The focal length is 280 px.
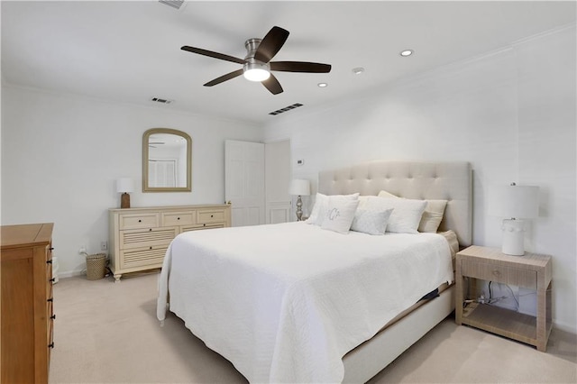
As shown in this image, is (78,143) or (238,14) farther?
(78,143)

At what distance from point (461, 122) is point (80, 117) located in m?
4.88

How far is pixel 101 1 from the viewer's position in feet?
6.37

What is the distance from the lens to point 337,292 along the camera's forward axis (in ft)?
4.88

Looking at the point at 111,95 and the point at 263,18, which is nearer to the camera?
the point at 263,18

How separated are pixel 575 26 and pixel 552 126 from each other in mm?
801

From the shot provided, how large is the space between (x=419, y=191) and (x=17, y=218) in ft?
16.3

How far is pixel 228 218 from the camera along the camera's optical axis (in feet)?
15.8

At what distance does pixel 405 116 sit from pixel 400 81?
1.44 feet

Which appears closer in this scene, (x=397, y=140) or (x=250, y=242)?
(x=250, y=242)

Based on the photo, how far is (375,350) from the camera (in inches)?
65.3

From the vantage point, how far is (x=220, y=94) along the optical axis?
394 centimetres

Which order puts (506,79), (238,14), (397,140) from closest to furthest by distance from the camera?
(238,14) < (506,79) < (397,140)

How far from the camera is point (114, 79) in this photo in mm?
3316

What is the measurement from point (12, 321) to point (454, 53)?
383cm

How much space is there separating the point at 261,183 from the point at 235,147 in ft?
2.95

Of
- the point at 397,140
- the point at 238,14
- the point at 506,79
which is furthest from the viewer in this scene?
the point at 397,140

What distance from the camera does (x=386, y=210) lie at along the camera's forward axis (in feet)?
9.11

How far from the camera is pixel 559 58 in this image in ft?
7.77

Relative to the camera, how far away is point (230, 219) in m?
4.84

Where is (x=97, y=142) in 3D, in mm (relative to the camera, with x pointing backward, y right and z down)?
(-4074, -2789, -719)

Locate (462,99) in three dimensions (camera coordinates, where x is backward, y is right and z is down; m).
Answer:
(-2.94, 1.84, -0.98)

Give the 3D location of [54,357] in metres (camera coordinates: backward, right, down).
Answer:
(-2.00, -1.68, 1.19)
